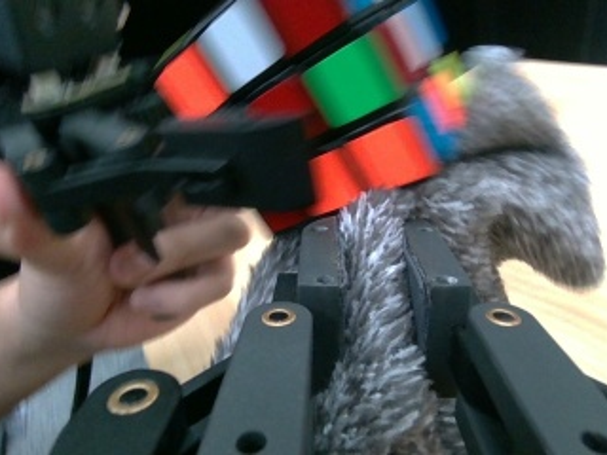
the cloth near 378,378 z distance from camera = 3.0 inches
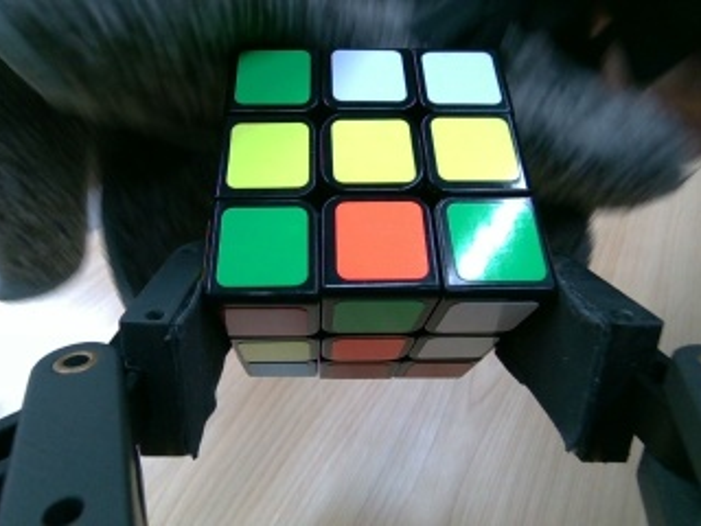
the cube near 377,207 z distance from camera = 3.4 inches
